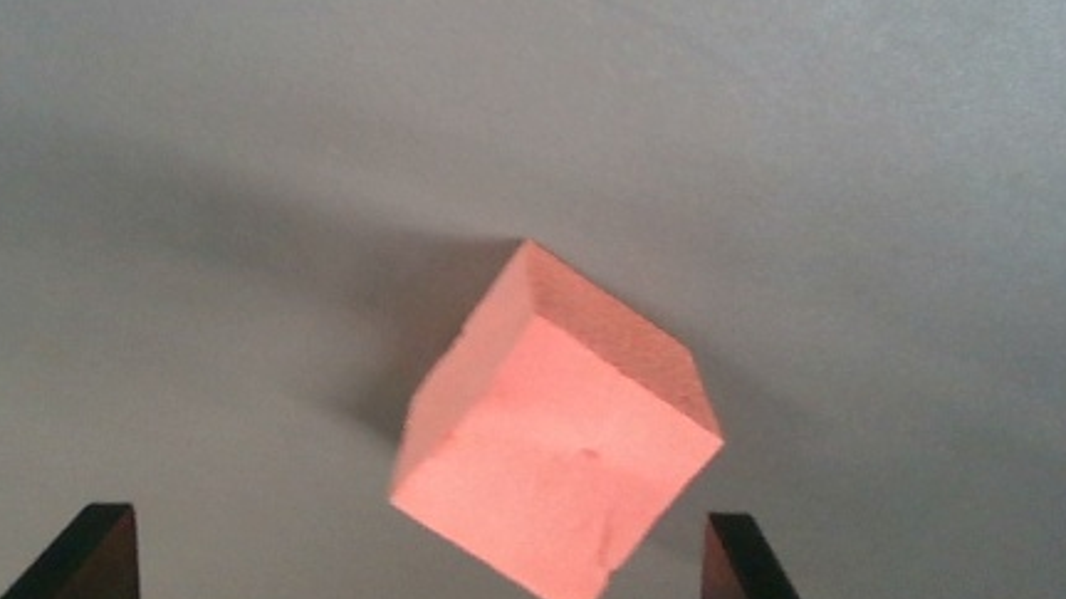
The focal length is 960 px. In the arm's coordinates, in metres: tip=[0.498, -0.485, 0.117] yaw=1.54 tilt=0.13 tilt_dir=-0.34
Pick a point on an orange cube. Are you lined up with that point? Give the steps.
Orange cube: pixel (555, 429)
Where the gripper would land: (454, 384)
Error right in the image ~ 0.024 m
Error up in the image ~ -0.005 m
Image right, in the arm's axes = (cos(yaw), sin(yaw)) = (cos(1.54), sin(1.54)) = (0.031, 1.000)
Image up, in the arm's axes = (-sin(yaw), cos(yaw)) = (-1.000, 0.031)
Move = error right * image right + error up * image up = 0.024 * (0.031, 1.000) + (-0.005) * (-1.000, 0.031) = (0.006, 0.024) m
Target = tip + move = (0.498, -0.485) + (0.006, 0.024) = (0.504, -0.461) m
Length of the move = sqrt(0.006**2 + 0.024**2) = 0.025 m
Lined up (within 0.02 m)? 0.025 >= 0.02, so no
